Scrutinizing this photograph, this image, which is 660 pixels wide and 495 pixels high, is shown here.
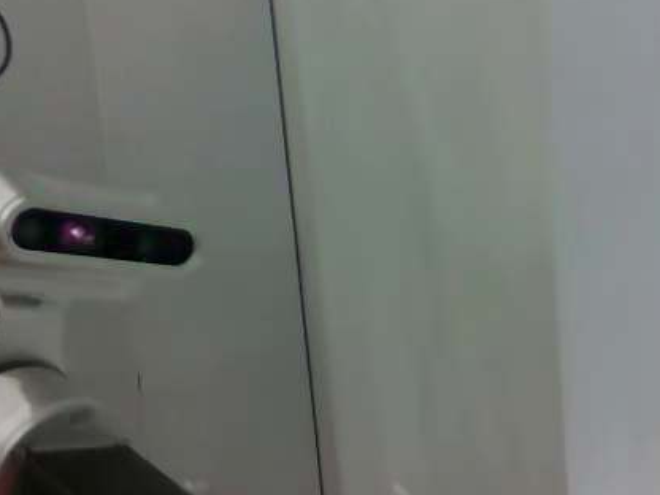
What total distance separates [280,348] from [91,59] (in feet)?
1.696

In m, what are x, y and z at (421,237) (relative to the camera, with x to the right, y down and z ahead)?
(0.112, -0.013, 1.173)

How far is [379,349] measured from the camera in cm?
134.6

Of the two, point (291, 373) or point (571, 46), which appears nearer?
point (571, 46)

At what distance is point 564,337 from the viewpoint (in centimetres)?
76.7

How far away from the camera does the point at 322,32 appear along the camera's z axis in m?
1.350

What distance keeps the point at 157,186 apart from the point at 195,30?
0.774 feet

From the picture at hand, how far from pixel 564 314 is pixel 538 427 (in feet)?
0.883

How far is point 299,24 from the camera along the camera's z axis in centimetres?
142.9

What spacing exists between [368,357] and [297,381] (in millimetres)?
184

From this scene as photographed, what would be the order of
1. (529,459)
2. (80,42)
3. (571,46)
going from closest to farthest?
(571,46) < (529,459) < (80,42)

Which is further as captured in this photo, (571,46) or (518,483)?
(518,483)

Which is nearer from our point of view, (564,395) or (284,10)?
(564,395)

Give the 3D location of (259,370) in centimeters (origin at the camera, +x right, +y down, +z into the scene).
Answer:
(-11.0, 19.3, 150.7)

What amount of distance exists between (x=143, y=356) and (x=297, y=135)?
0.413 meters

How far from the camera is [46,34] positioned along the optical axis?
1403mm

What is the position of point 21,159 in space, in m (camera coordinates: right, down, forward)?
(-0.450, -0.129, 1.427)

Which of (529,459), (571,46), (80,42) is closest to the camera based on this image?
(571,46)

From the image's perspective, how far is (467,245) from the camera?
1.068 metres

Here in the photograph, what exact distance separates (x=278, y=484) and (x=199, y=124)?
588 mm

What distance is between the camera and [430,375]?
1.213 meters

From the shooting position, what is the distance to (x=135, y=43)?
1.410 meters

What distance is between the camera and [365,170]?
128.9 cm
